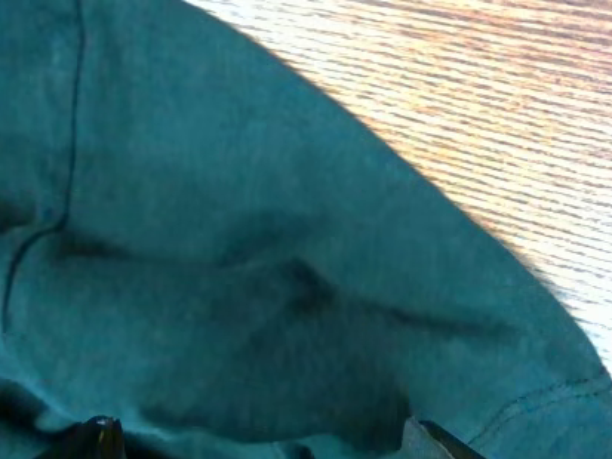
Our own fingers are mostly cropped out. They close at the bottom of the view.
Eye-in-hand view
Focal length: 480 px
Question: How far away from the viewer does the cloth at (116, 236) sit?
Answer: 15.1 cm.

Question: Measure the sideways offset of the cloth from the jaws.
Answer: Left by 4.6 cm.

